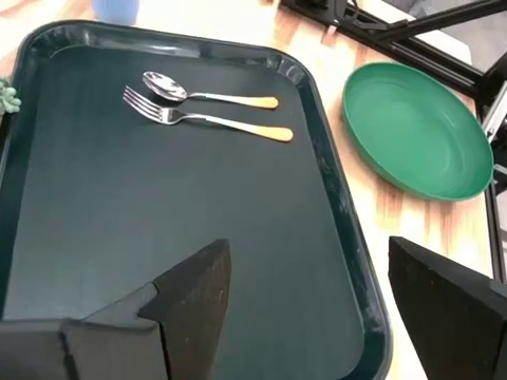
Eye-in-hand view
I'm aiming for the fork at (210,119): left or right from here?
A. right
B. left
B. left

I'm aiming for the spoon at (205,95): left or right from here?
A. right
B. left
B. left

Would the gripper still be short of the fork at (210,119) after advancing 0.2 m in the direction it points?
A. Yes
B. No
A. Yes

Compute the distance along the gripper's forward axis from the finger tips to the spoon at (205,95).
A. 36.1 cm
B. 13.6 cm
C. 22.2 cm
A. 36.1 cm

